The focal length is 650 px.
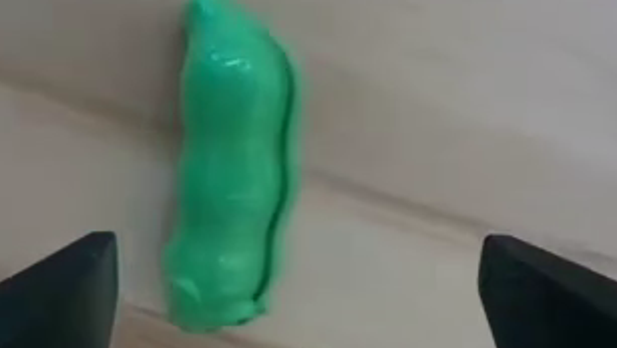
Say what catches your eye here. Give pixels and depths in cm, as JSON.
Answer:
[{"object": "pod", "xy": [232, 165], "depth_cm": 17.1}]

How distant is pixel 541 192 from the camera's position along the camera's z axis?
0.22 metres

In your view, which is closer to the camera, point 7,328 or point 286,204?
point 7,328

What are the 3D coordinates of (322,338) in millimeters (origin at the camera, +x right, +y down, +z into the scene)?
(4, 55, 222)

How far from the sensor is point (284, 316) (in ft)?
0.71

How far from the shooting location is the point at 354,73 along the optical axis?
19.4 cm

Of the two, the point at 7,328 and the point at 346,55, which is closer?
the point at 7,328

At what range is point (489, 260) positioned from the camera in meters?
0.11

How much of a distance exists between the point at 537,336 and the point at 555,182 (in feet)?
0.46

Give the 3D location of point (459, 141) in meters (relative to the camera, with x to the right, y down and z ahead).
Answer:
(0.046, -0.010, 0.209)

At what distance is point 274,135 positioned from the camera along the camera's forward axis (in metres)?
0.18

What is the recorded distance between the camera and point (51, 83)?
0.17m

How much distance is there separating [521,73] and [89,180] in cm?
13.5

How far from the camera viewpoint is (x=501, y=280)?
104mm

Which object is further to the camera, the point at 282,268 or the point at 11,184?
the point at 282,268

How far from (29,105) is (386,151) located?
10.7cm

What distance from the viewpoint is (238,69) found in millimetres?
164

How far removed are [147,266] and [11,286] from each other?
120 millimetres
